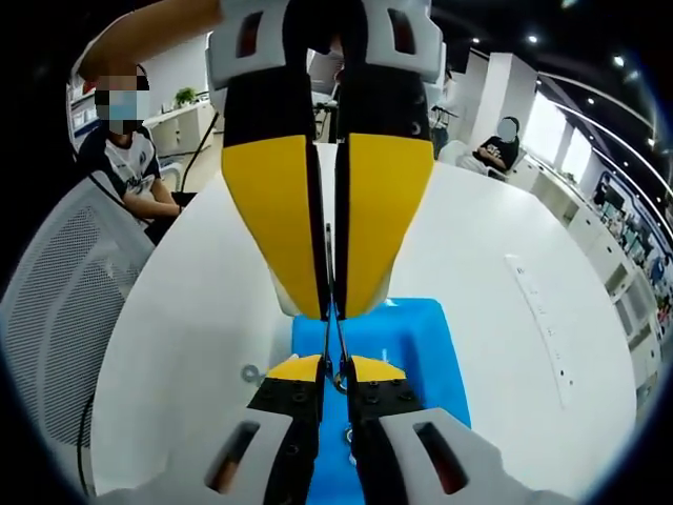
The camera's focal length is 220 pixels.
Between pixel (182, 372) and pixel (187, 118), the one more in the foreground is pixel (182, 372).
From where the picture was taken, pixel (433, 127) is about 71.9 inches away.
Judging by eye, the container at (421, 337) is 7.3 inches from the camera.
From where the picture was taken, pixel (227, 215) is about 12.4 inches away.
